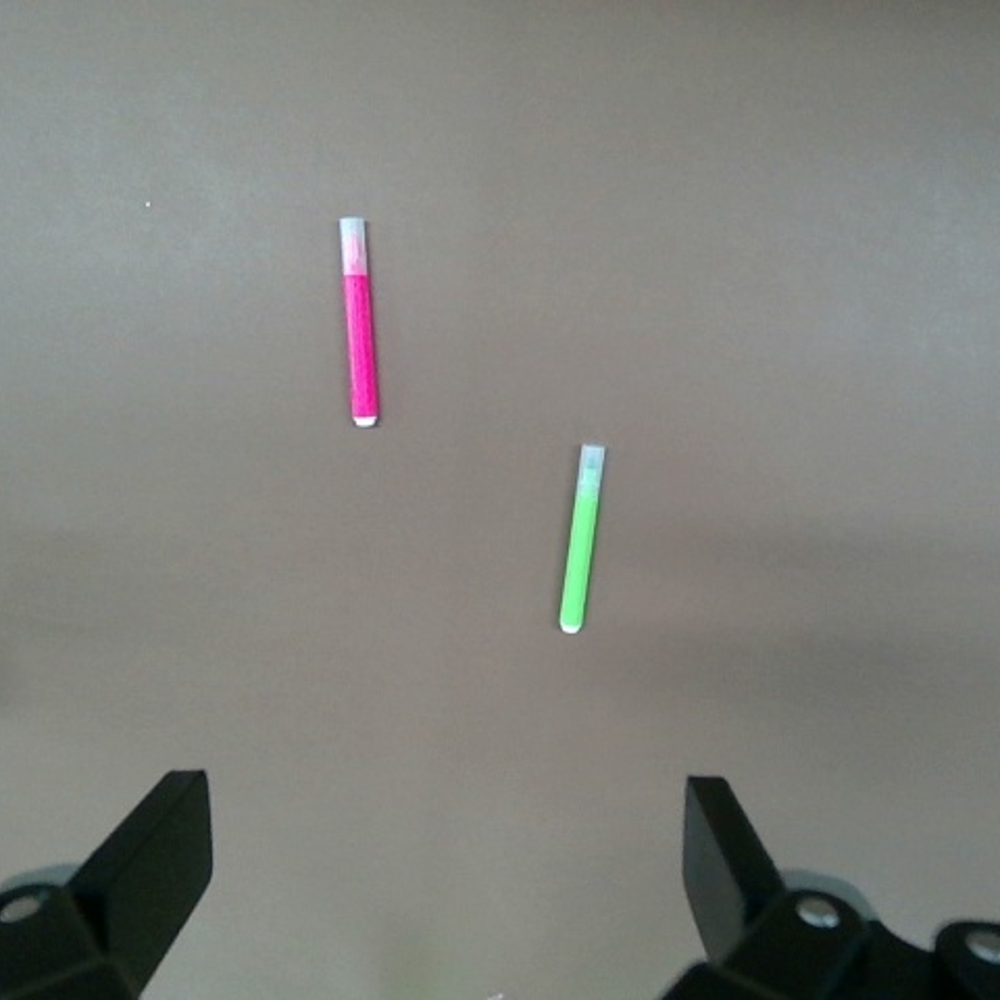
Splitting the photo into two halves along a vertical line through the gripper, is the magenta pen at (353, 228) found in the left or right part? left
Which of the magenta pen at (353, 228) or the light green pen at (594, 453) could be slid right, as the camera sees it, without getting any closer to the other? the light green pen
